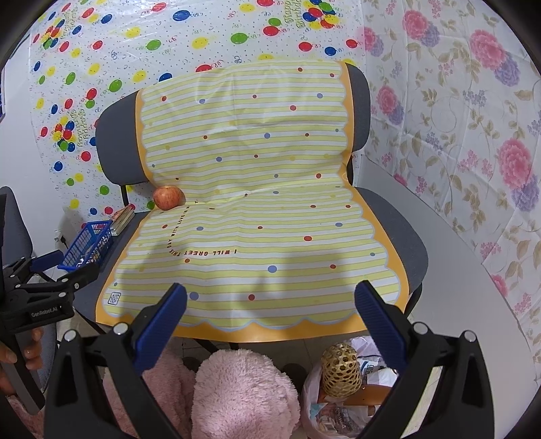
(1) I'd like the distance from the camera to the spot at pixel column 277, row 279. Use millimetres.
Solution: Its depth is about 319 mm.
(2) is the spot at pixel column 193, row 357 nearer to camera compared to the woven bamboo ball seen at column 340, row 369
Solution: no
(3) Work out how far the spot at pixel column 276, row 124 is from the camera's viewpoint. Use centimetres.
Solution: 46.4 cm, roughly.
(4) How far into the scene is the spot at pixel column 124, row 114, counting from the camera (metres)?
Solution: It's 0.423 m away.
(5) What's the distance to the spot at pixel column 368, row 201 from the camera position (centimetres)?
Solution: Estimated at 46.1 cm.
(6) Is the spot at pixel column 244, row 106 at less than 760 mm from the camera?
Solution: yes
